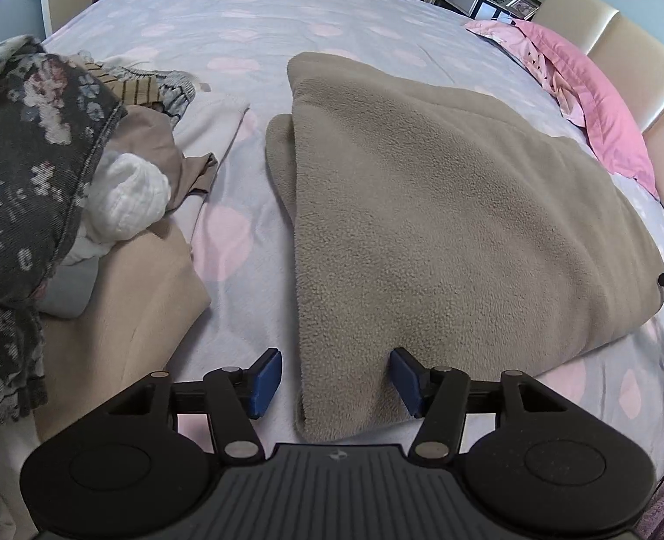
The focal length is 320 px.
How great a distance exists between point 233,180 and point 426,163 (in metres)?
0.159

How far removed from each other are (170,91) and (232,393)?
0.289 meters

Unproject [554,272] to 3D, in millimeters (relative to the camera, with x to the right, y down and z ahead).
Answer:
(166, 1, 200)

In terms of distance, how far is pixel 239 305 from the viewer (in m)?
0.211

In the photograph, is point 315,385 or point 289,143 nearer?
point 315,385

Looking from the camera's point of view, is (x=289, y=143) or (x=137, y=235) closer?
(x=137, y=235)

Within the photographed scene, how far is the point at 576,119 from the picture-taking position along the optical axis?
662 mm

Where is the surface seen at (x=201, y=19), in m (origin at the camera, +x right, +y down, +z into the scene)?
(-0.266, -0.506, 0.466)

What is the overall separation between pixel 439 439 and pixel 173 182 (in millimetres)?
236

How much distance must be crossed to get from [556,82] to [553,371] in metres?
1.009

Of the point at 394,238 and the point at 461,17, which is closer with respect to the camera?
the point at 394,238

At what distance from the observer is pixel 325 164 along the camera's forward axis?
190mm

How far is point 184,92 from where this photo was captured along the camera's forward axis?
0.259m

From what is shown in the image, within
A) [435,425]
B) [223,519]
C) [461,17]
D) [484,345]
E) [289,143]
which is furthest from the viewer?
[461,17]

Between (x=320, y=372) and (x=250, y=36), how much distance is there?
22.02 inches

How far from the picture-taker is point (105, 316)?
13.5cm

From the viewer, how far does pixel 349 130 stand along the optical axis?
209mm

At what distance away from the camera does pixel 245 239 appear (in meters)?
0.236

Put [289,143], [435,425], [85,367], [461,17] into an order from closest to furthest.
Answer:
[435,425] → [85,367] → [289,143] → [461,17]

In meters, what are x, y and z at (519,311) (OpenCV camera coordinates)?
(0.119, 0.026, 0.180)

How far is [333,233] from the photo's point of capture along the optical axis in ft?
0.554

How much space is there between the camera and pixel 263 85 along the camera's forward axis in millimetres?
358

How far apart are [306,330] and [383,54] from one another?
570mm
